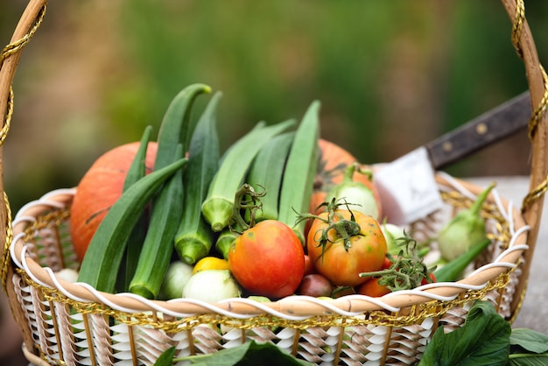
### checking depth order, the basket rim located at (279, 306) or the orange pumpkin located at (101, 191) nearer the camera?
basket rim

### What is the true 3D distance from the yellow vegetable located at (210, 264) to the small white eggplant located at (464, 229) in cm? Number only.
28.2

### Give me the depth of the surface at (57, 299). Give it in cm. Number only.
74.9

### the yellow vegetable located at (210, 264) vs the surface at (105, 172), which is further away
surface at (105, 172)

